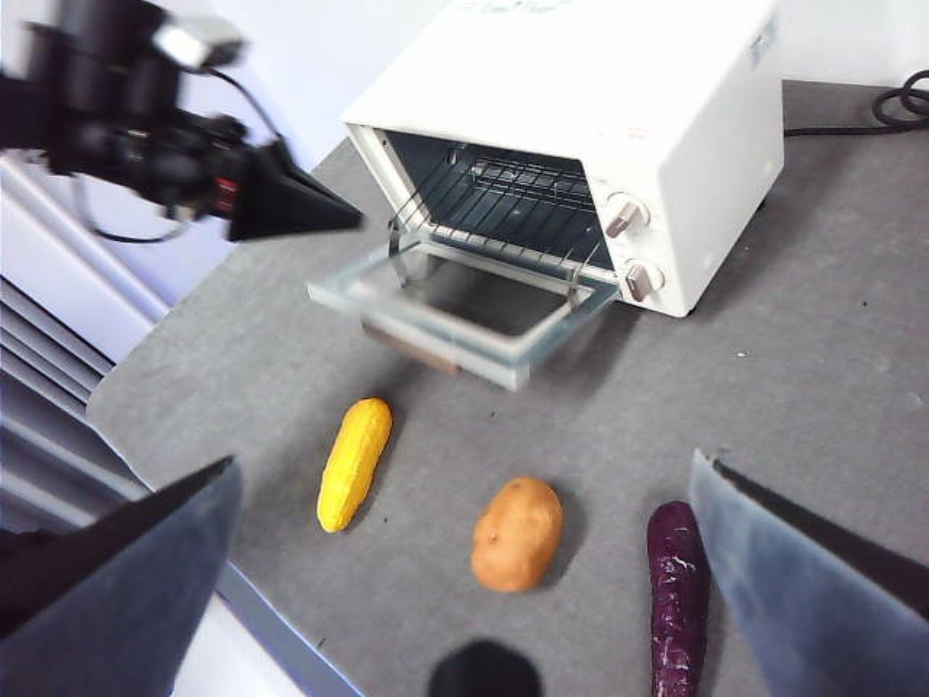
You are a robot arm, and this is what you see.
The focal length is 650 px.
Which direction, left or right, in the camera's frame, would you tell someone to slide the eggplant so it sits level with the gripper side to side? left
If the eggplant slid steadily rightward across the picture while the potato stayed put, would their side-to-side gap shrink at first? no
